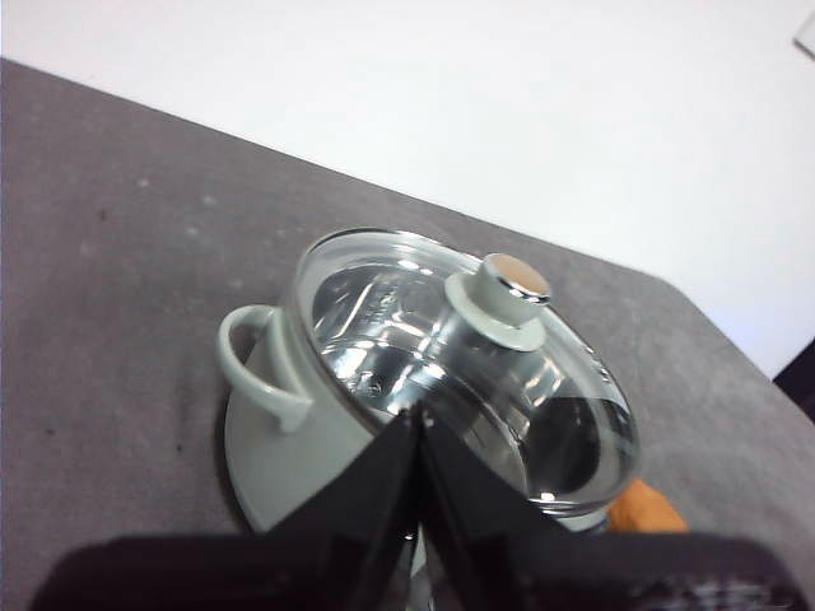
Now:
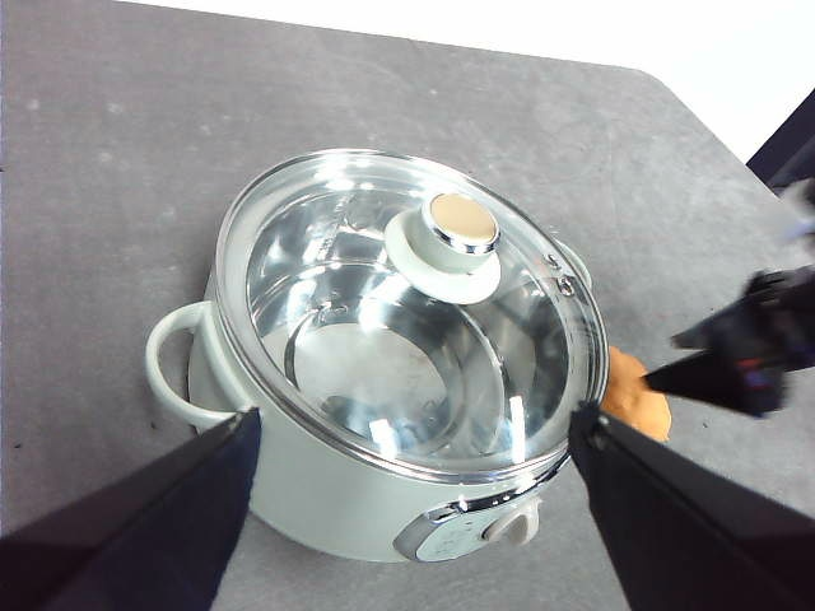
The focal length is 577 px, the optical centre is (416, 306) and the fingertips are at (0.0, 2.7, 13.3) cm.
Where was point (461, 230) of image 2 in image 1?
[518, 281]
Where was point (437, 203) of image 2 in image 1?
[499, 259]
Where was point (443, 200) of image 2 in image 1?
[504, 259]
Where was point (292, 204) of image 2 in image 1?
[361, 268]
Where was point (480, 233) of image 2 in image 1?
[533, 289]
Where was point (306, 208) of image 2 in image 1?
[372, 276]
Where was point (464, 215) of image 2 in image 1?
[521, 273]
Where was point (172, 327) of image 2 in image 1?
[243, 319]
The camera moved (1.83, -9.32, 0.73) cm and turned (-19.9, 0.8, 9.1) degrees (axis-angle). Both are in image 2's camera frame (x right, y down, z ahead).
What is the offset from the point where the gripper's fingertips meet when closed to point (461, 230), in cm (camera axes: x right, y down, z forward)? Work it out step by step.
Same point in image 1: (518, 281)
Lens distortion: small
Corrected for the turn = (518, 281) rotated by (19.9, -0.8, -9.1) degrees = (495, 52)
Shift in y = 52 − 230 = -178 px
Pixels from centre = 52 − 306 = -254 px
Depth = (focal length × move down − pixels from centre × move ahead) ÷ shift = (577 × (-9.32) − (-254) × 0.73) ÷ (-178) = (-5377.64 − (-185.42)) ÷ (-178) = -5192.22 ÷ (-178) = 29.2 cm
Right of the camera = (x − centre x) × depth ÷ focal length = (461 − 416) × 29.2 ÷ 577 = 2.3 cm
Down from the camera = (y − centre y) × depth ÷ focal length = (230 − 306) × 29.2 ÷ 577 = -3.8 cm
Offset = (right, down, depth) − fingertips = (2.3, -3.8, 29.2) − (0.0, 2.7, 13.3) = (2.3, -6.5, 15.9) cm
Between the fingers? no
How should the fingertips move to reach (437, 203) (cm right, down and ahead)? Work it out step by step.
Same point in image 1: (499, 259)
Lens distortion: small
Corrected for the turn = (499, 259) rotated by (19.9, -0.8, -9.1) degrees = (472, 30)
Shift in y = 30 − 203 = -173 px
Pixels from centre = 30 − 306 = -276 px
Depth = (focal length × move down − pixels from centre × move ahead) ÷ shift = (577 × (-9.32) − (-276) × 0.73) ÷ (-173) = (-5377.64 − (-201.48)) ÷ (-173) = -5176.16 ÷ (-173) = 29.9 cm
Right of the camera = (x − centre x) × depth ÷ focal length = (437 − 416) × 29.9 ÷ 577 = 1.1 cm
Down from the camera = (y − centre y) × depth ÷ focal length = (203 − 306) × 29.9 ÷ 577 = -5.3 cm
Offset = (right, down, depth) − fingertips = (1.1, -5.3, 29.9) − (0.0, 2.7, 13.3) = (1.1, -8.0, 16.6) cm
Between the fingers? no
